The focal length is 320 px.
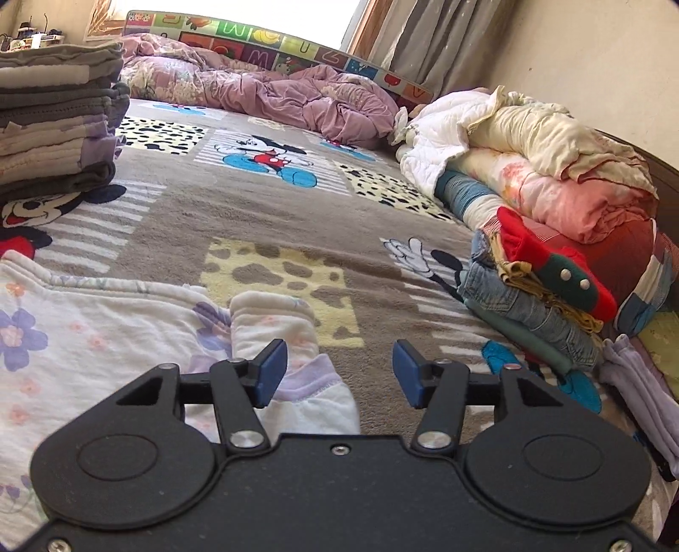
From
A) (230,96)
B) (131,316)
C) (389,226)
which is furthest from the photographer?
(230,96)

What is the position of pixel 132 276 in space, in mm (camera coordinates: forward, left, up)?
(217, 170, -3)

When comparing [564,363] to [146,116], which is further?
[146,116]

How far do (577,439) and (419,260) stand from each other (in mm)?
410

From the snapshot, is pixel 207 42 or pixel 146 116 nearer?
pixel 146 116

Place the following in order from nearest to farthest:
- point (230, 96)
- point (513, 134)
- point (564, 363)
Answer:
point (564, 363) → point (513, 134) → point (230, 96)

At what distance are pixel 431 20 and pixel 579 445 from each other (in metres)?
1.858

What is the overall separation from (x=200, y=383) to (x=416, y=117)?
135.1 centimetres

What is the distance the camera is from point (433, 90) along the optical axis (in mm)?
1487

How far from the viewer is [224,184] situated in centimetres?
42.2

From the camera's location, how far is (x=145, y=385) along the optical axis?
74 mm

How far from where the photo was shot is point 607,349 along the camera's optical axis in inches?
13.44

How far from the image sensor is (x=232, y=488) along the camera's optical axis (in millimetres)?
44

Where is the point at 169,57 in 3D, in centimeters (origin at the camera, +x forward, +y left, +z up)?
(97.7, 74.0, 93.2)

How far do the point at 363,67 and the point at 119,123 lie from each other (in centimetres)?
140.9

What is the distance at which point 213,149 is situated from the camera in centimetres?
55.9

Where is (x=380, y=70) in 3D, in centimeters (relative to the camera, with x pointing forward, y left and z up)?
(138.6, -20.0, 104.7)

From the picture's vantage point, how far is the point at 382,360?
0.813 ft

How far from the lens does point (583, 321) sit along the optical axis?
317 mm

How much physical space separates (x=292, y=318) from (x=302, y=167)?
502 mm

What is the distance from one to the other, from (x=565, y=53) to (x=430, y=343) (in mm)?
1692

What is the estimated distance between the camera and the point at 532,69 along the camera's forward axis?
1187mm

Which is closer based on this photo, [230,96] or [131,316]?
[131,316]
